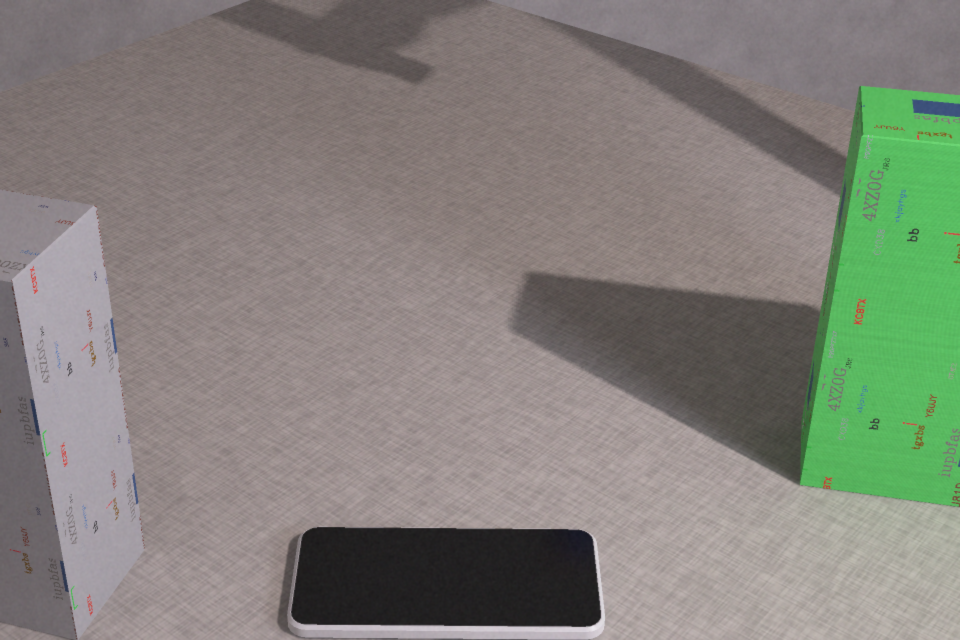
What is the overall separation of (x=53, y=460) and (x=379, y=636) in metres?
0.175

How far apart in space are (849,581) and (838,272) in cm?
15.7

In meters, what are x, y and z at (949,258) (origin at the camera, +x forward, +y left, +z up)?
(0.712, -0.229, 0.030)

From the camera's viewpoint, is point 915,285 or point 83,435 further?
point 915,285

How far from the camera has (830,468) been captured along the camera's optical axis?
0.792 metres

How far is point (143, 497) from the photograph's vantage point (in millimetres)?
784

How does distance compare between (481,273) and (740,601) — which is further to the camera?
(481,273)

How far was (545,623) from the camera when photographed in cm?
69.8

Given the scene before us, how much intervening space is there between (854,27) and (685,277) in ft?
7.515

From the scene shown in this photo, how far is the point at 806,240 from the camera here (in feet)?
3.391

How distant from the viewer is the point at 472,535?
75.0 cm

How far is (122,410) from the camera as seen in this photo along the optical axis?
69.7cm

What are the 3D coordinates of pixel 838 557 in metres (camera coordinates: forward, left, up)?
(0.754, -0.186, -0.123)

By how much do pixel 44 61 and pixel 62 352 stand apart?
2437 mm

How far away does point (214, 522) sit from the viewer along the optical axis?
768 mm

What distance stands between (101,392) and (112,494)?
0.191 ft

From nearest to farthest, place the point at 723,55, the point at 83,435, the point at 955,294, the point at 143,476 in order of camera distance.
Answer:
the point at 83,435, the point at 955,294, the point at 143,476, the point at 723,55

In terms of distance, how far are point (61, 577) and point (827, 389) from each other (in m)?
0.396

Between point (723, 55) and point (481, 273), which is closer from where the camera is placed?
point (481, 273)

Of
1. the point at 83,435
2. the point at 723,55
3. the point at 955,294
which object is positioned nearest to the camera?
the point at 83,435

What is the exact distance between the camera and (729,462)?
0.819 metres

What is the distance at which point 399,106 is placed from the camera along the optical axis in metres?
1.211

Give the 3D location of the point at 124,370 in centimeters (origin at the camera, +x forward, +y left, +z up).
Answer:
(88.3, 21.6, -3.1)
